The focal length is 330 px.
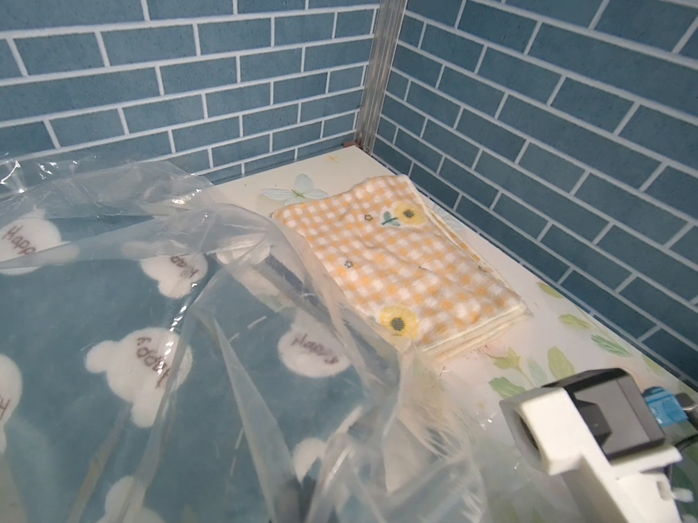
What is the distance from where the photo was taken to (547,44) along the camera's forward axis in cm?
51.1

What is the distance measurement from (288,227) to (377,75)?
1.250 ft

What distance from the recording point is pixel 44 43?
35.3 cm

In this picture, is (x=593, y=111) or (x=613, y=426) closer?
(x=613, y=426)

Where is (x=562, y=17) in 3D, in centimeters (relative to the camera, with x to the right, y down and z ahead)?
(26.0, -28.2, 49.3)

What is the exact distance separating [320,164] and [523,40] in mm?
342

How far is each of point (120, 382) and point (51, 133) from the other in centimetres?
40.1

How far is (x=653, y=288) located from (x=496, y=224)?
0.219 meters

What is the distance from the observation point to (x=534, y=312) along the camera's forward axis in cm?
49.9

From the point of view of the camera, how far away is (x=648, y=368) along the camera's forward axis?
1.545 feet

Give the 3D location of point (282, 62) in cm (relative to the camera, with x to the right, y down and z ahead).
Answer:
(-11.3, -30.2, 56.7)

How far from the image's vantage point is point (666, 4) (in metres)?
0.430

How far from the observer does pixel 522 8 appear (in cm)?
51.9

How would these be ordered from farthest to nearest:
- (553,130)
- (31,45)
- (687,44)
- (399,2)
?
1. (399,2)
2. (553,130)
3. (687,44)
4. (31,45)

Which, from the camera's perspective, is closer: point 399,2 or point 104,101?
point 104,101

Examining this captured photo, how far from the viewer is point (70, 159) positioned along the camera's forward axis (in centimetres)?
42.4

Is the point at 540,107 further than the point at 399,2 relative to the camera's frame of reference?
No

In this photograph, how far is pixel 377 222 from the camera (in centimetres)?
54.4

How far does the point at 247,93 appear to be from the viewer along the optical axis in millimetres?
553

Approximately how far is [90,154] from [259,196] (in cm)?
24.6

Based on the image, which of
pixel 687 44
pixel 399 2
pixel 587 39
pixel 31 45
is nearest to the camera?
pixel 31 45

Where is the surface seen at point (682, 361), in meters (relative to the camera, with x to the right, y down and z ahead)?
(0.448, 0.130, 0.514)

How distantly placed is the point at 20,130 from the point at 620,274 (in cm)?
81.4
